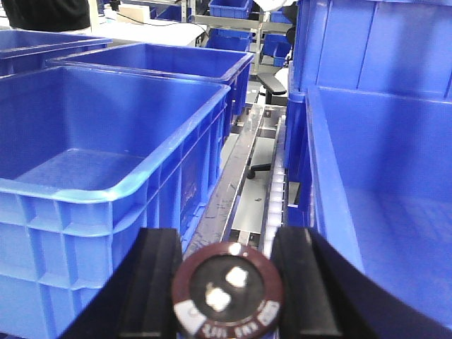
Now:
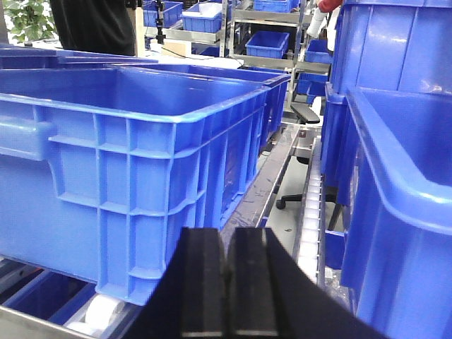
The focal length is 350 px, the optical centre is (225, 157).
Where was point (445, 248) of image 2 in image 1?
out of view
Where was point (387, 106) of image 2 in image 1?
[347, 104]
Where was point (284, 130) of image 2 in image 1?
[249, 111]
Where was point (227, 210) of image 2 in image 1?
[188, 229]
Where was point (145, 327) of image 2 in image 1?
on the gripper
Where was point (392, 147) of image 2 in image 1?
[340, 228]
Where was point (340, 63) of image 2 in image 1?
[301, 56]
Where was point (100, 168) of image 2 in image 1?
[33, 244]
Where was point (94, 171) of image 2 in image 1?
[28, 246]
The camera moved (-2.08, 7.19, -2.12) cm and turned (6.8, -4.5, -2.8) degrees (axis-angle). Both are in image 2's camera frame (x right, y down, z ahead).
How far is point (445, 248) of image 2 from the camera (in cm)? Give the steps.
Match in image 1: out of view, so can't triangulate
Depth by eye: about 14.4 cm
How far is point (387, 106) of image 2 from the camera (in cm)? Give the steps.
Match in image 1: (347, 104)
Lens distortion: small
With the camera's turn undone = (347, 104) rotated by (-6.8, 4.5, 2.8) degrees = (379, 152)
Parallax in y = 152 - 106 = 46 px
Pixels from centre = 152 - 157 = -5 px
Depth = (focal length * move down - pixels from centre * move ahead) / parallax = (350 * 7.19 - (-5) * (-2.12)) / 46 = (2516.5 - 10.6) / 46 = 2505.9 / 46 = 54.5 cm
